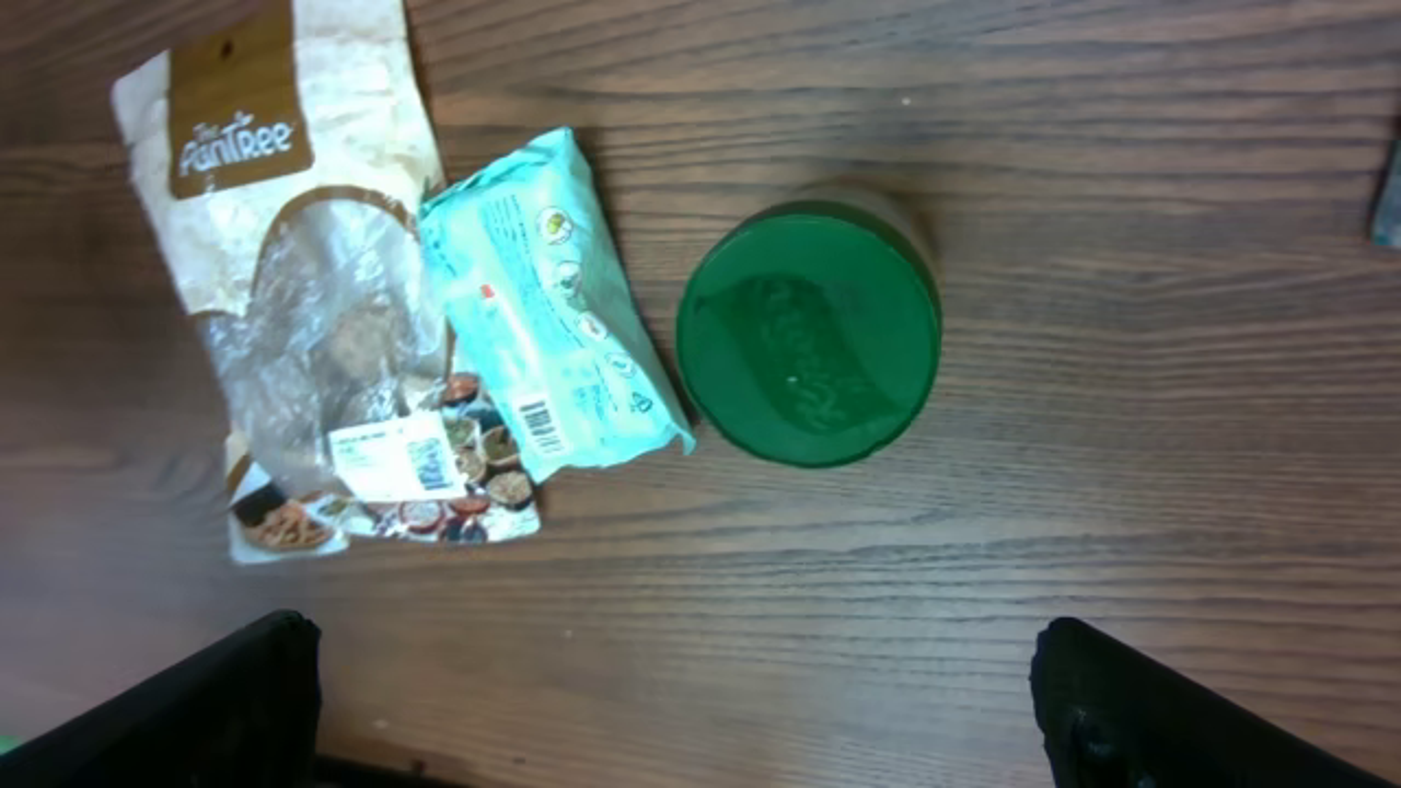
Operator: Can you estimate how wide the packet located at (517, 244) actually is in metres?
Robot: 0.068 metres.
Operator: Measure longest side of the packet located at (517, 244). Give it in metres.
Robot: 0.122 metres.
